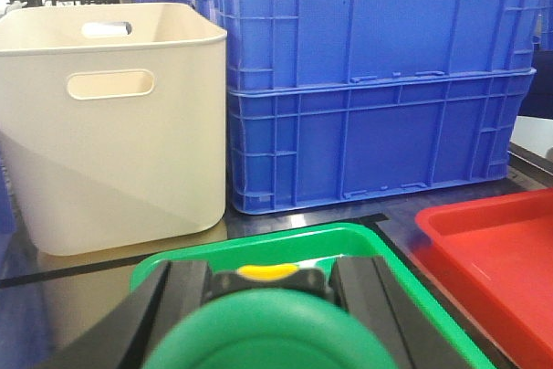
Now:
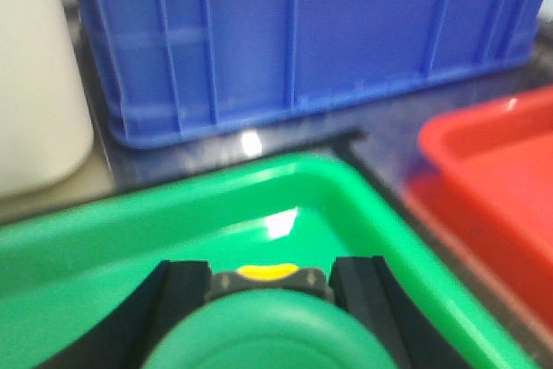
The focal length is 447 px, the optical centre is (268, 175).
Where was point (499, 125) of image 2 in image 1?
[469, 216]
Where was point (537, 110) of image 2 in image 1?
[495, 209]
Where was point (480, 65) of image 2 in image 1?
[468, 180]
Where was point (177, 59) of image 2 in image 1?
[277, 167]
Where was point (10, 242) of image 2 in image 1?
[197, 253]
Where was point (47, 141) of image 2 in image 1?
[207, 207]
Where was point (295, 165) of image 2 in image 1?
[337, 226]
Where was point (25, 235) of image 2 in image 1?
[203, 250]
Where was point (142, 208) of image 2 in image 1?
[260, 243]
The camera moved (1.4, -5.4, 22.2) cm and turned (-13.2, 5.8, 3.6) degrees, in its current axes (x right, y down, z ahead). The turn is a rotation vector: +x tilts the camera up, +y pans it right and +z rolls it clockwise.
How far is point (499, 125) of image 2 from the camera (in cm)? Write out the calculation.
In image 1: (469, 216)
Lens distortion: small
Without the rotation = (469, 216) rotated by (13.2, -5.8, -3.6) degrees = (417, 102)
Disparity in x = 417 − 499 = -82 px
Pixels from centre = 417 − 268 = 149 px
Depth = (focal length × move right − pixels from centre × move ahead) ÷ disparity = (447 × 1.4 − 149 × 22.2) ÷ (-82) = (625.8 − 3307.8) ÷ (-82) = -2682 ÷ (-82) = 32.7 cm
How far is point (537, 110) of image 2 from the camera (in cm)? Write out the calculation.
In image 1: (495, 209)
Lens distortion: small
Without the rotation = (495, 209) rotated by (13.2, -5.8, -3.6) degrees = (441, 94)
Disparity in x = 441 − 537 = -96 px
Pixels from centre = 441 − 268 = 173 px
Depth = (focal length × move right − pixels from centre × move ahead) ÷ disparity = (447 × 1.4 − 173 × 22.2) ÷ (-96) = (625.8 − 3840.6) ÷ (-96) = -3214.8 ÷ (-96) = 33.5 cm
